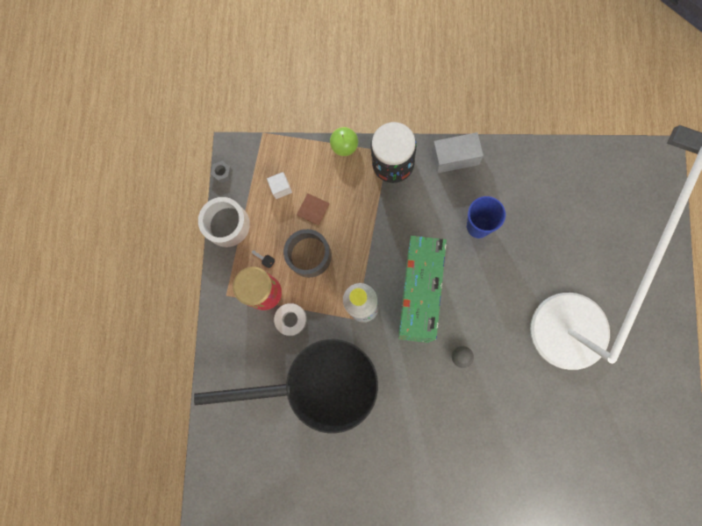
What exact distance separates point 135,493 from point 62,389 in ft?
1.425

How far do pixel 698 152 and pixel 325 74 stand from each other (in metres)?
1.460

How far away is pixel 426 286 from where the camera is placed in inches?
36.17

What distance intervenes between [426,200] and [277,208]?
12.45 inches

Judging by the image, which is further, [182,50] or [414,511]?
[182,50]

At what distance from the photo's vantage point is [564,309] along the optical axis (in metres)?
1.080

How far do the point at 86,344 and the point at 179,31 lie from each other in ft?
3.973

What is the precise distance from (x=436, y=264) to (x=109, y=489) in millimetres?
1503

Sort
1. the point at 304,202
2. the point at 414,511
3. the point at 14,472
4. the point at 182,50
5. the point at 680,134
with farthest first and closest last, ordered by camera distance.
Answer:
the point at 182,50
the point at 14,472
the point at 304,202
the point at 414,511
the point at 680,134

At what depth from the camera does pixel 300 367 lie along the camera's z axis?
1.110 m

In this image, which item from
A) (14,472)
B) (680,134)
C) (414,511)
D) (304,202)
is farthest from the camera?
(14,472)

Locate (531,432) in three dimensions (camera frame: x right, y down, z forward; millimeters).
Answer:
(347, 327, 1063)

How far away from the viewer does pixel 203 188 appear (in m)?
1.983

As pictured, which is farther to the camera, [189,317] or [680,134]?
[189,317]

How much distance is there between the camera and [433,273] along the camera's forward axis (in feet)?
3.024

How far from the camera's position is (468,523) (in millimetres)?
1043

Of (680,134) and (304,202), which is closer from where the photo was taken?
(680,134)

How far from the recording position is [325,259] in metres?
1.101

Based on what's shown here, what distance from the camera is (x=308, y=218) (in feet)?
3.817

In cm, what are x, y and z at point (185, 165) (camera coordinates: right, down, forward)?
(-60.0, -35.5, 200.3)

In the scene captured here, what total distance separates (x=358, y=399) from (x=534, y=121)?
130.4 centimetres

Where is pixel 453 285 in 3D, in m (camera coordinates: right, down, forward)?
(0.208, 0.045, 1.122)

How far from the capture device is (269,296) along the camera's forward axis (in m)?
1.049
